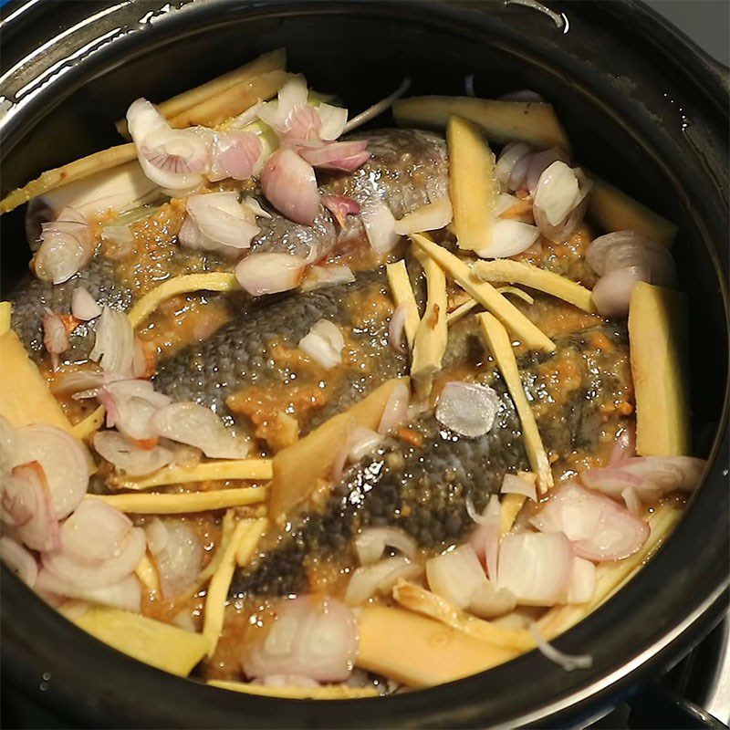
Tell me if the sliced shallot at (303, 641) would slide into a 0.04 m opening without touching the sides.
=> Yes
how far away is the sliced shallot at (303, 641) from the camera in this shot
In m, please. Number only.
=> 0.335
